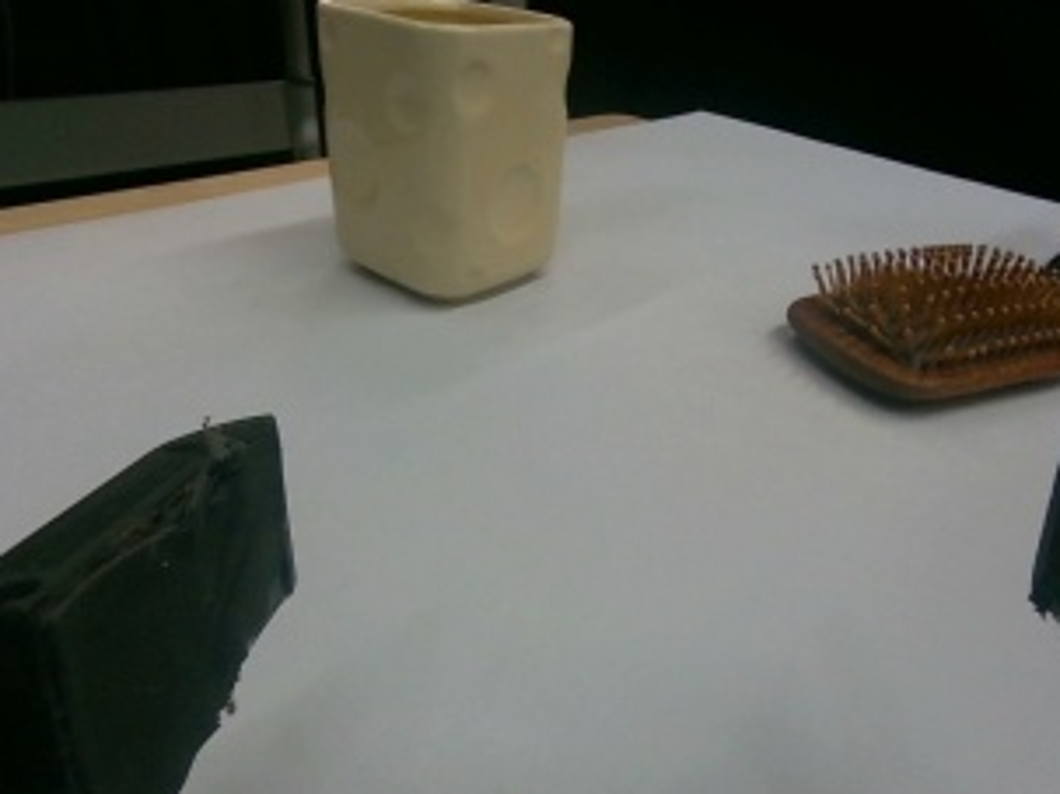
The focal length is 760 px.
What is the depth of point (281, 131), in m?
1.748
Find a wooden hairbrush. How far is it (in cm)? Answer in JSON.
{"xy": [939, 323], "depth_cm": 29.1}
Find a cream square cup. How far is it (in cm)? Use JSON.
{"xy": [446, 68], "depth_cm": 27.0}
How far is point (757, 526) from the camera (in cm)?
22.4
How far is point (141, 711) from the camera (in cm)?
6.4
